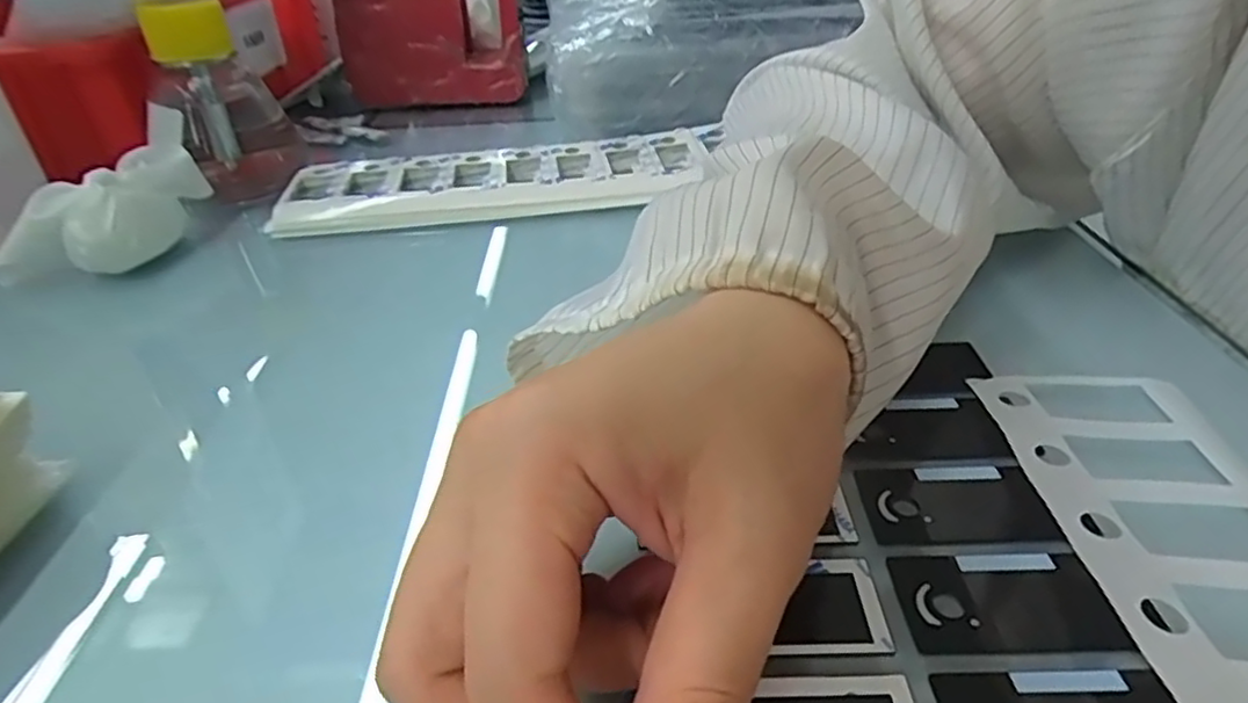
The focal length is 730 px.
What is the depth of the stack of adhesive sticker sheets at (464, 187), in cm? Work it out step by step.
Opposite edges: (275, 207), (701, 162)
Physical span ≈ 23.8 cm
Span in the image = √((701 - 275)² + (207 - 162)²) = 428 px
Depth = focal length · physical span / span in the image = 730 · 23.8 / 428 = 40.6 cm
